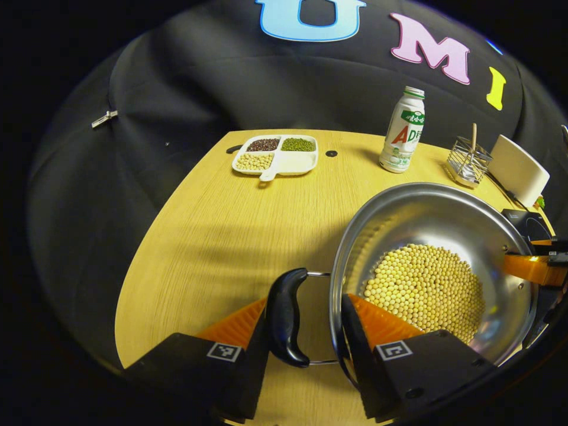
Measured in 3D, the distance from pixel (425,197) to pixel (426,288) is 12.1 cm.
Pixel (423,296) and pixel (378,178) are 24.9 cm apart.
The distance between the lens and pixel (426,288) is 15.4 cm.
